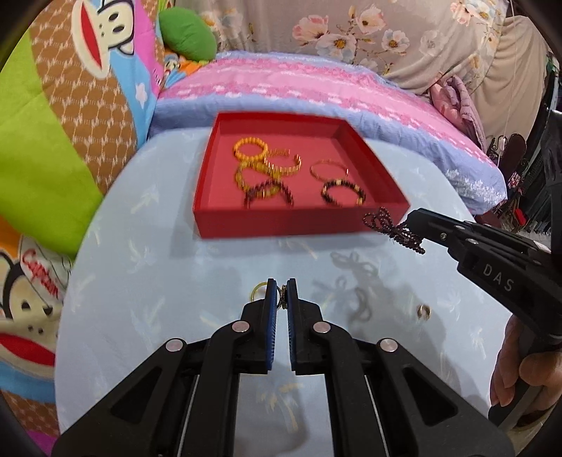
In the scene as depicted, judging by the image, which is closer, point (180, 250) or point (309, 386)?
point (309, 386)

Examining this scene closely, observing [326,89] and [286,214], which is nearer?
[286,214]

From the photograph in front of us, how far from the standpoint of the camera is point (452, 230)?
0.110 m

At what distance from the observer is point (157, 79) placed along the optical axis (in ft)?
1.231

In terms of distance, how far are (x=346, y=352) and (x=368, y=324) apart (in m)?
0.148

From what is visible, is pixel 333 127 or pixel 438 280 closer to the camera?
pixel 438 280

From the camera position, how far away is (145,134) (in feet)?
1.168

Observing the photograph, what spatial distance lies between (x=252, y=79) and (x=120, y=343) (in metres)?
0.666

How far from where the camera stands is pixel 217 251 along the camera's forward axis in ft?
0.711

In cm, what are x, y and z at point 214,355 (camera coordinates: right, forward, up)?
(-2.2, 6.1, -4.3)

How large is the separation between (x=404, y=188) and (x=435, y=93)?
1.097 metres

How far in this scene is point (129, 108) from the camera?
26.9 cm

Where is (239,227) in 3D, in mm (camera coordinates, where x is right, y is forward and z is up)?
(-41, 213, 1)

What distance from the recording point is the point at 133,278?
18.2 cm

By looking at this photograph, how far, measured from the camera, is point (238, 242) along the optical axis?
226 mm

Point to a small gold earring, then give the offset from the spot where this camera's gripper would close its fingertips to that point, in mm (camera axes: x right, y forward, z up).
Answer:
(259, 290), offset (-20, 67, -24)

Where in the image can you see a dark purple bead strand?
(393, 229)

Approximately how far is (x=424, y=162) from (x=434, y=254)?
279 millimetres

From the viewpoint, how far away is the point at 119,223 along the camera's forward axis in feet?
0.721
